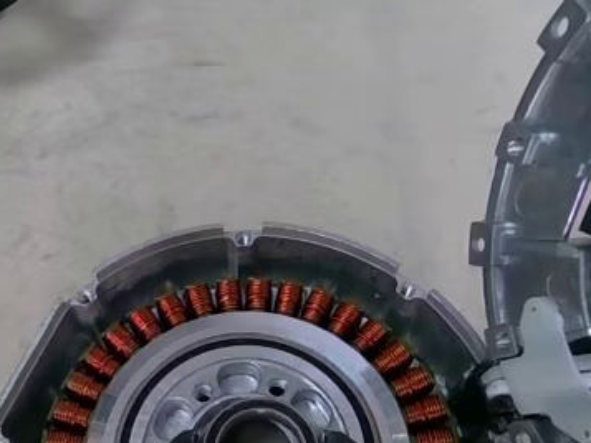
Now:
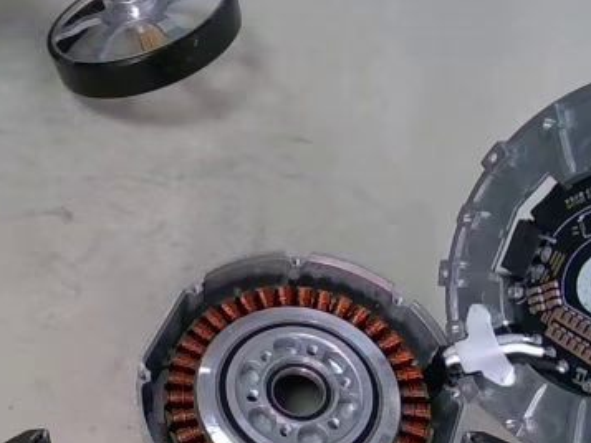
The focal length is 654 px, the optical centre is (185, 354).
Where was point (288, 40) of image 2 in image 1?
out of view
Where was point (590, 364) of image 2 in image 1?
out of view
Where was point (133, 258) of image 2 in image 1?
out of view
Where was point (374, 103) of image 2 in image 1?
out of view
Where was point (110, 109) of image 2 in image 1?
out of view
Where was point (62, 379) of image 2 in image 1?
out of view
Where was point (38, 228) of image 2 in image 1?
out of view
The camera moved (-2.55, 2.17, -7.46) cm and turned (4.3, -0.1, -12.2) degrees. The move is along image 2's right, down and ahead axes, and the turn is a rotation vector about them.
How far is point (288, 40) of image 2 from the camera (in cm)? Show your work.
Match in image 1: out of view, so can't triangulate
Estimated depth ≈ 30.5 cm
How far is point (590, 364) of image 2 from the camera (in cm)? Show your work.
Match in image 1: out of view, so can't triangulate
Estimated depth ≈ 15.2 cm
